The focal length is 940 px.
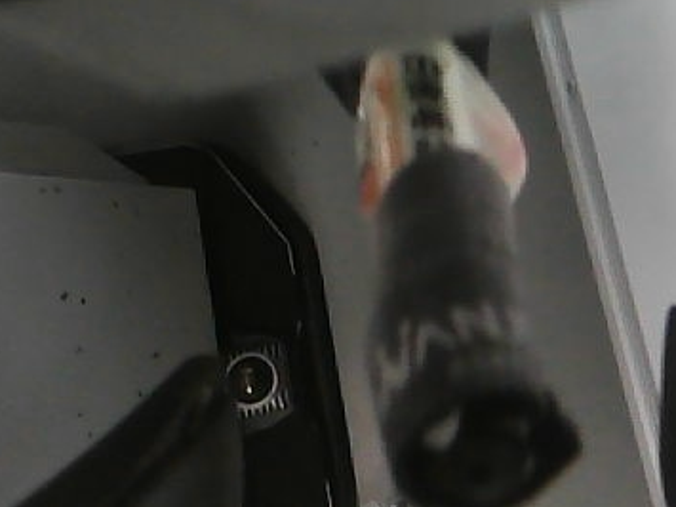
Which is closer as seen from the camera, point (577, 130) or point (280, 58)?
point (280, 58)

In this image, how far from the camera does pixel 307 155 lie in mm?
1157

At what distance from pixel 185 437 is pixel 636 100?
1.101ft

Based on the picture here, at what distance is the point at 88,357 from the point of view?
70.8 centimetres

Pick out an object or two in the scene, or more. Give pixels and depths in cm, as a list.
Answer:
- marker [444,338]: 12.1 cm

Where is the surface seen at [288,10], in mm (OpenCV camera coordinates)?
(-8, -39, 149)

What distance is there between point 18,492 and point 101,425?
10.1cm

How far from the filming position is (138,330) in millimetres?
780

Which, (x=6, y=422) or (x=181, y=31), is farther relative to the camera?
(x=6, y=422)

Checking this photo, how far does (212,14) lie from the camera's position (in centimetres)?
14.7

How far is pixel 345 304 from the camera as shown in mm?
1126

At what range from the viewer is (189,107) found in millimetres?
1174

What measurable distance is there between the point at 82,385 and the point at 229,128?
53.5 centimetres

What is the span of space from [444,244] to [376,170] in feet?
0.072

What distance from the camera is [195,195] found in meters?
0.947

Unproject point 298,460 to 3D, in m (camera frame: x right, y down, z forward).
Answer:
(-0.038, 0.204, 0.973)

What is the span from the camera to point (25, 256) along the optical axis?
66.2cm

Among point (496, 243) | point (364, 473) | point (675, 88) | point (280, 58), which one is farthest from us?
point (364, 473)
